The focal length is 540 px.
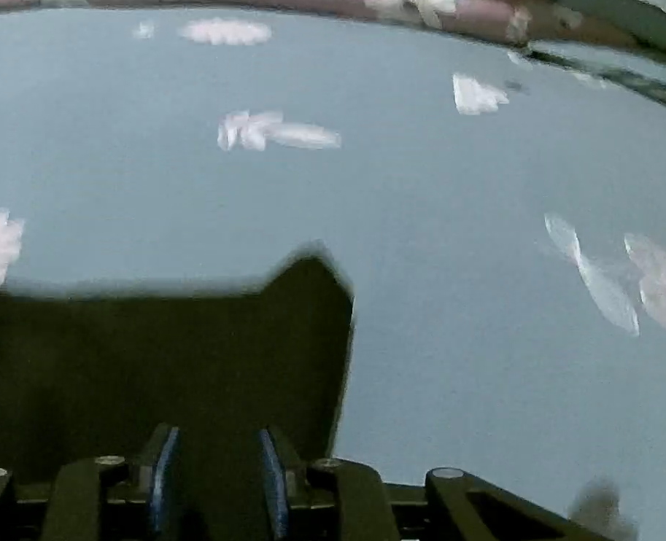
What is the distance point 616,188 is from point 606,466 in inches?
13.31

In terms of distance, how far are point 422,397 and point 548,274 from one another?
0.509 ft

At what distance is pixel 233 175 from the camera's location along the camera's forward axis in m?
0.41

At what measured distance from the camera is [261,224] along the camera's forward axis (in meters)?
0.36

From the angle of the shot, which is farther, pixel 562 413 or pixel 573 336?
pixel 573 336

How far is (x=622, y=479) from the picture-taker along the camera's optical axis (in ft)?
0.75

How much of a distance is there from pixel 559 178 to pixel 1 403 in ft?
1.57

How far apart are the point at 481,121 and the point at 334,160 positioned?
21.0 centimetres

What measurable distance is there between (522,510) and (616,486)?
0.20m

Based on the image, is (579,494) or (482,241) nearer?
(579,494)

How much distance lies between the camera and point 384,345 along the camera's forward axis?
284 millimetres

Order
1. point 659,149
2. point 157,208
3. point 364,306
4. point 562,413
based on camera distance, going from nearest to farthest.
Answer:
1. point 562,413
2. point 364,306
3. point 157,208
4. point 659,149

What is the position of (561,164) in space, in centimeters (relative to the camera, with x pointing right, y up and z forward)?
(23.3, 10.8, 50.3)

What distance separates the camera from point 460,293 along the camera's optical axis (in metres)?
0.33

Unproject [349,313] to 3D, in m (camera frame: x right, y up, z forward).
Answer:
(0.009, -0.022, 0.286)

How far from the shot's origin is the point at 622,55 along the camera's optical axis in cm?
83.8

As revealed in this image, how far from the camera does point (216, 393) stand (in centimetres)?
23.2

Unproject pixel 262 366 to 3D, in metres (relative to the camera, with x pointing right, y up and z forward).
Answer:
(-0.032, -0.045, 0.246)

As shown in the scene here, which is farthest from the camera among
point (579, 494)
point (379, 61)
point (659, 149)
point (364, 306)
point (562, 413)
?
point (379, 61)

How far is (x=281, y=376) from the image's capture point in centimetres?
24.3

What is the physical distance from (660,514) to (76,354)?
303mm

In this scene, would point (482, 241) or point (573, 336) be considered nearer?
point (573, 336)

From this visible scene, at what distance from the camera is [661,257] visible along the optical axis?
0.40 metres
